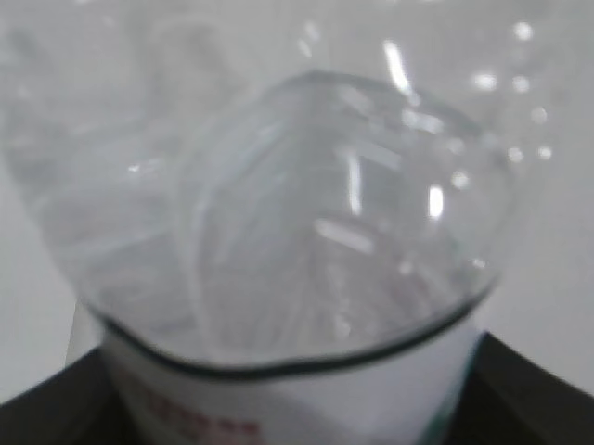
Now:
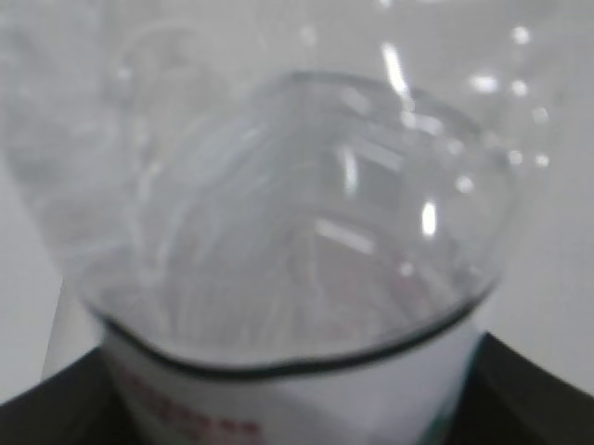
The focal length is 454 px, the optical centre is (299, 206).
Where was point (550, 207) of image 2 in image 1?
[565, 195]
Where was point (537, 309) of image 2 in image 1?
[554, 299]
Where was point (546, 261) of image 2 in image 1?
[562, 251]
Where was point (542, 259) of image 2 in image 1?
[558, 248]
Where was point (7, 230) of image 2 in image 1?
[23, 236]
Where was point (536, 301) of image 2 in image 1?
[553, 291]
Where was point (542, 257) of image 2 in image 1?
[558, 246]
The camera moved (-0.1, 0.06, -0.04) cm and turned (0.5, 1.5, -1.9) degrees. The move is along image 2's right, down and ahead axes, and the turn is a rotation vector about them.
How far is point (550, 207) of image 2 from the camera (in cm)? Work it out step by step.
Same point in image 1: (565, 195)
Lens distortion: small
With the camera's turn undone = (565, 195) rotated by (-0.5, -1.5, 1.9) degrees = (549, 208)
Disparity in x = 549 - 550 = -1 px, too small to triangulate
Estimated depth ~ 34.9 cm
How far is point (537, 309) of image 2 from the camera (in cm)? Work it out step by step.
Same point in image 1: (554, 299)
Lens distortion: small
With the camera's turn undone = (554, 299) rotated by (-0.5, -1.5, 1.9) degrees = (536, 310)
Disparity in x = 536 - 537 = -1 px, too small to triangulate
Estimated depth ~ 33.7 cm
